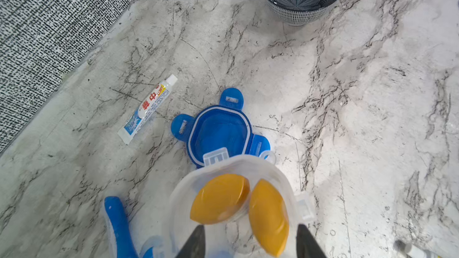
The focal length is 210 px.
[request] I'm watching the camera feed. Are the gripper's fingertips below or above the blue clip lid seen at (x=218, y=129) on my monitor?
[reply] Below.
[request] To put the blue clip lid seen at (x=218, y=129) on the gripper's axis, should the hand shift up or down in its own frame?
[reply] Down.
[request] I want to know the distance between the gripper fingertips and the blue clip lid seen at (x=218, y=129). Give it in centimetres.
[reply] Roughly 18.0 cm.
